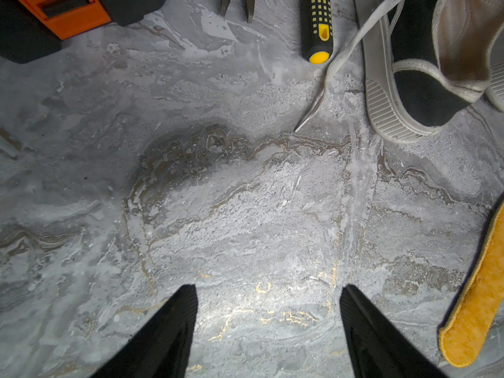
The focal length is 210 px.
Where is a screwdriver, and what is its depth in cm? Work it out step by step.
Pixel: (317, 36)
Edges: (302, 32), (332, 31)
Size in pixels = sqrt((332 - 302)^2 + (32 - 31)^2) = 30 px
True size: about 2.8 cm
Distance from the camera = focal length * true size / size in pixels = 210 * 2.8 / 30 = 19.6 cm
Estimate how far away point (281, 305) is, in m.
0.21
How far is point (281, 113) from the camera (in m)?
0.21
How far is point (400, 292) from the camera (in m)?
0.24
